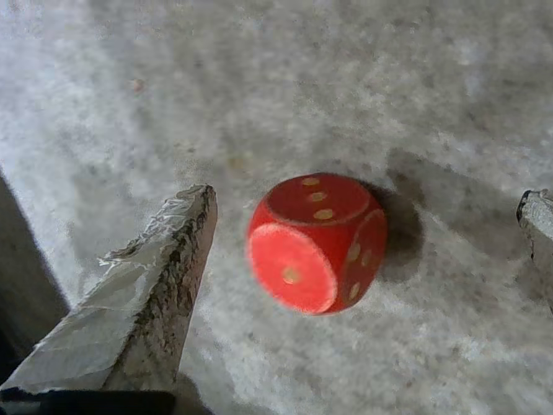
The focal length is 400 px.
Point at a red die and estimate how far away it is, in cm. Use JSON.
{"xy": [317, 242], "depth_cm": 15.8}
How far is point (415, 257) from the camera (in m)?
0.199
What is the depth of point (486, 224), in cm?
17.2
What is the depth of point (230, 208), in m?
0.249
